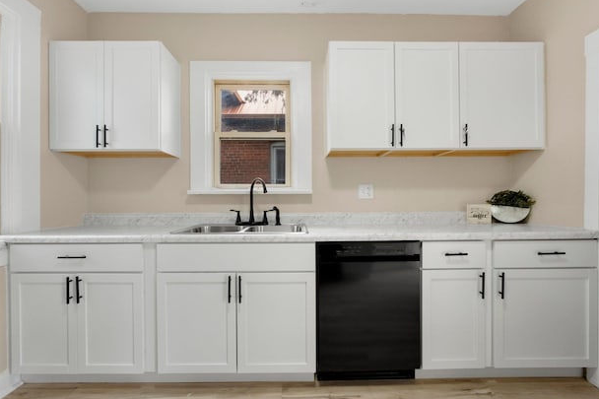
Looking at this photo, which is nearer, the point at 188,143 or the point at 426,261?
the point at 426,261

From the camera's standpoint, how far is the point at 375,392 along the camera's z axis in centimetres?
215

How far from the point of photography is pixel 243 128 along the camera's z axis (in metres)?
2.98

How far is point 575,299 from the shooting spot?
221 cm

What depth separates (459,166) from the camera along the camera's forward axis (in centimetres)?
294

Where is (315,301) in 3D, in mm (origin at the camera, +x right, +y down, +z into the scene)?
(92, 583, 2169)

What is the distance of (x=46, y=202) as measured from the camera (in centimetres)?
245

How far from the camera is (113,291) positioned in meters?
2.15

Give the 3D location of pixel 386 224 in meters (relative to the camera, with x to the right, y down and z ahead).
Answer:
(0.66, 0.19, 2.88)

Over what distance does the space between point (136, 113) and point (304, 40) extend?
52.9 inches

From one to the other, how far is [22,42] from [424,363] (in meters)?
3.01

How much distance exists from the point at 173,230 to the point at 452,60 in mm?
2147

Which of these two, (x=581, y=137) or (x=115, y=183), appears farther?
(x=115, y=183)

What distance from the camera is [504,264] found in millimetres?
2216

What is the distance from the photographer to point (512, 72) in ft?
8.38

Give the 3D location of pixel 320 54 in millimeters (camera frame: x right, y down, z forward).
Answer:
(161, -1099, 2900)

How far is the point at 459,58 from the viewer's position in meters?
2.53

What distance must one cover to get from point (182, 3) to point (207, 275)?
196cm

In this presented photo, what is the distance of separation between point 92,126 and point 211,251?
1.19m

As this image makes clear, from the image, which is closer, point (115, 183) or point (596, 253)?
point (596, 253)

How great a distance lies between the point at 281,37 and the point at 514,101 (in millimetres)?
1708
